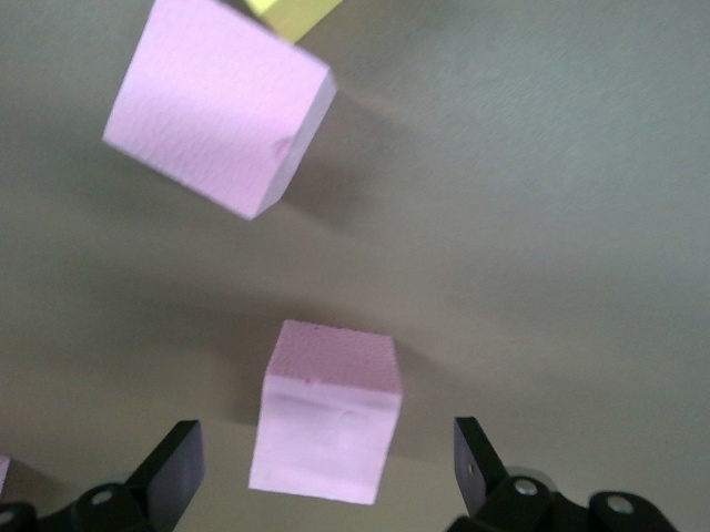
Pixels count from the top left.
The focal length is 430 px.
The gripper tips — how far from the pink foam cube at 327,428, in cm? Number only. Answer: 2.4
